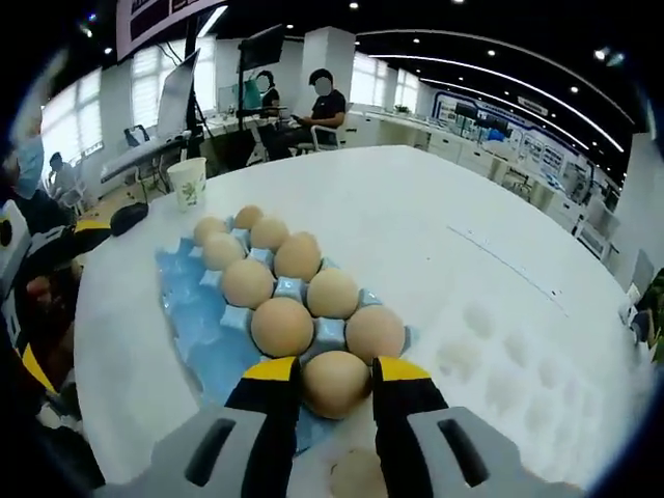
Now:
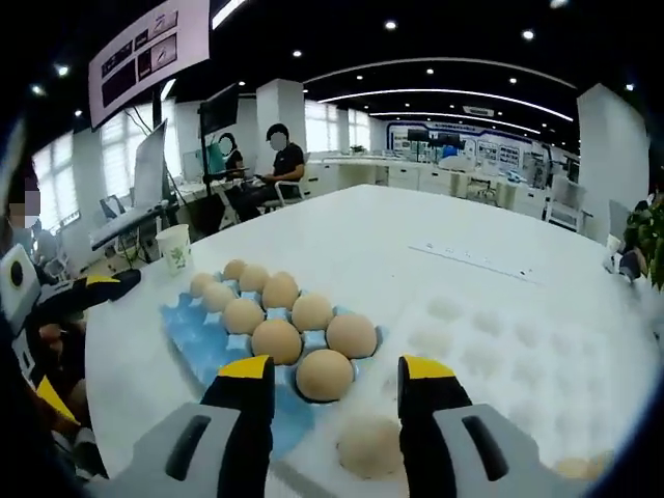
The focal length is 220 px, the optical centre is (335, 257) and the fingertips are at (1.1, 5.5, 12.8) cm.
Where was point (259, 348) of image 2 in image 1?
[261, 330]
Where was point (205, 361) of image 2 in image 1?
[195, 331]
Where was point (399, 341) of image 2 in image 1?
[428, 351]
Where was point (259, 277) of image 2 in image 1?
[276, 234]
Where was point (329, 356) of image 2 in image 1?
[345, 361]
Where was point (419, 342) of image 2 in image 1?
[447, 355]
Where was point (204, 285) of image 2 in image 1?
[208, 235]
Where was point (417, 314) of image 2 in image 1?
[450, 319]
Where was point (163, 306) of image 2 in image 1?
[160, 251]
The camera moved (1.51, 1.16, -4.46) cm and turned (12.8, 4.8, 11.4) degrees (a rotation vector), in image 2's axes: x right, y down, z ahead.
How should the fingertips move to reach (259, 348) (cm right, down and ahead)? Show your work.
Match in image 1: (261, 330)
Lens distortion: small
With the camera's turn undone = (261, 330) rotated by (-12.8, -4.8, -11.4) degrees = (254, 411)
Parallax in y = 411 - 348 = 63 px
Pixels from centre = 411 - 257 = 154 px
Depth = (focal length * move down - pixels from centre * move ahead) / parallax = (220 * 1.16 - 154 * (-4.46)) / 63 = (255.2 - (-686.84)) / 63 = 942.04 / 63 = 15.0 cm
Right of the camera ~ -5.8 cm
Down from the camera ~ 6.9 cm
From the fingertips = (right, down, depth) - fingertips = (-5.8, 6.9, 15.0) - (1.1, 5.5, 12.8) = (-6.9, 1.4, 2.2) cm
Between the fingers? no
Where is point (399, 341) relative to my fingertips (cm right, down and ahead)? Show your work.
Match in image 1: (428, 351)
Lens distortion: significant, but it mostly cancels in the depth
With the camera's turn undone = (428, 351) rotated by (-12.8, -4.8, -11.4) degrees = (440, 390)
Parallax in y = 390 - 341 = 49 px
Pixels from centre = 390 - 257 = 133 px
Depth = (focal length * move down - pixels from centre * move ahead) / parallax = (220 * 1.16 - 133 * (-4.46)) / 49 = (255.2 - (-593.18)) / 49 = 848.38 / 49 = 17.3 cm
Right of the camera ~ 5.5 cm
Down from the camera ~ 7.3 cm
From the fingertips = (right, down, depth) - fingertips = (5.5, 7.3, 17.3) - (1.1, 5.5, 12.8) = (4.4, 1.8, 4.5) cm
Between the fingers? no
